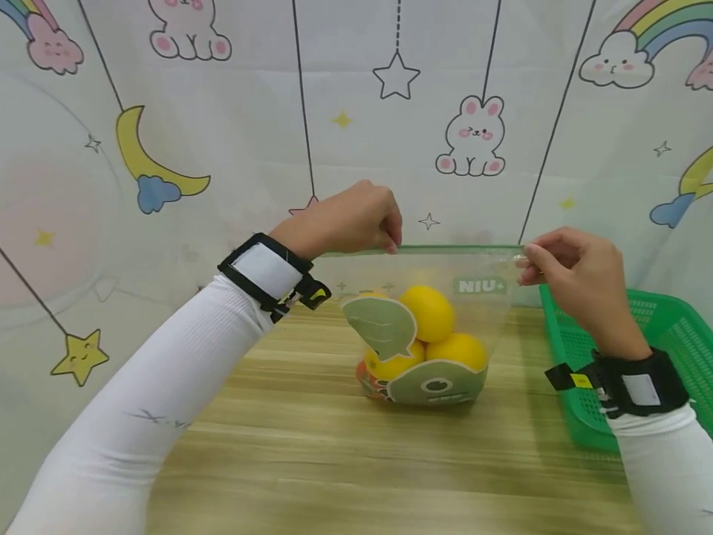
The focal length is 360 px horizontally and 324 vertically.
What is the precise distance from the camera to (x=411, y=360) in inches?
19.10

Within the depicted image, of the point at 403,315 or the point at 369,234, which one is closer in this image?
the point at 369,234

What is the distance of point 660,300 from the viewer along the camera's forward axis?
0.654m

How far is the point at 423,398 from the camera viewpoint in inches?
21.13

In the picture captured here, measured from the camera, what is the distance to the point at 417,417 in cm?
55.3

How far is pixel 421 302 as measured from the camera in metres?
0.493

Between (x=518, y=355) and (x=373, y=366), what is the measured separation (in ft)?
1.048

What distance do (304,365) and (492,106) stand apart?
567mm

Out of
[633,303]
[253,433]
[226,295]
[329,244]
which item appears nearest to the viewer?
[226,295]

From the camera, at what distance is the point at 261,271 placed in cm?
29.8

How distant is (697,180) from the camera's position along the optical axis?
58.7cm

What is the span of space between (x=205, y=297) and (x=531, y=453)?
496mm

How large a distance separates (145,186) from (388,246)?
1.597 feet

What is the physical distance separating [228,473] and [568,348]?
521 millimetres

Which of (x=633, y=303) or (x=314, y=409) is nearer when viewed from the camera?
(x=314, y=409)

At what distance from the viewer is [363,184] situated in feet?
1.233

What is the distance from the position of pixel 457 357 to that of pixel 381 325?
4.65 inches

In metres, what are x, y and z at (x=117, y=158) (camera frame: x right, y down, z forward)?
(-0.370, -0.189, 0.590)

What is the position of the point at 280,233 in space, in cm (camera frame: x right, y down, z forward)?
(-6.8, -3.4, 33.2)

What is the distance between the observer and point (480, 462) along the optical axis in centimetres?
49.0

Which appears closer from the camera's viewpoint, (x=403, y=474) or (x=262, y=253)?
(x=262, y=253)

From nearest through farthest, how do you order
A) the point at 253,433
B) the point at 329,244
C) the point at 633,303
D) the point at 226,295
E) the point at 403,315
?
the point at 226,295, the point at 329,244, the point at 403,315, the point at 253,433, the point at 633,303

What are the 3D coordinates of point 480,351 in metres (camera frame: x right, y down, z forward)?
(0.171, 0.127, 0.491)
